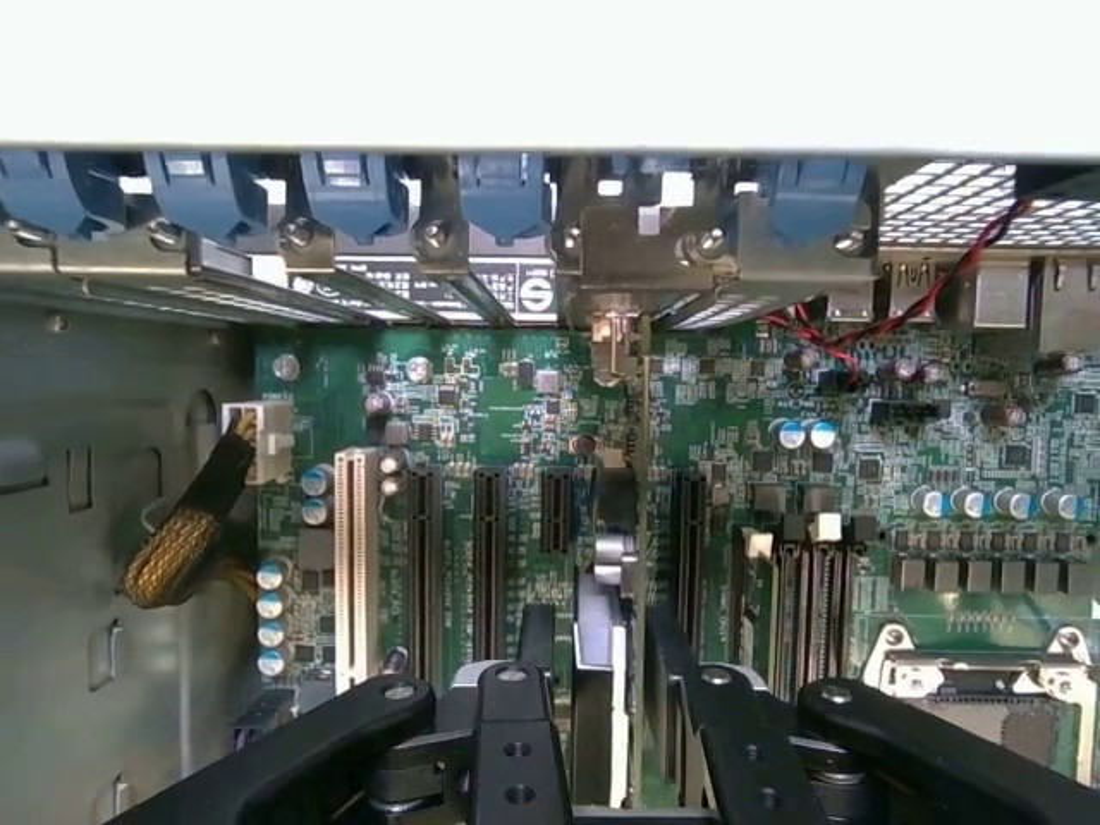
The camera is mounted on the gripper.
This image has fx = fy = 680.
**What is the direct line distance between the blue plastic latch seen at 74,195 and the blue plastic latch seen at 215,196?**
1.9 centimeters.

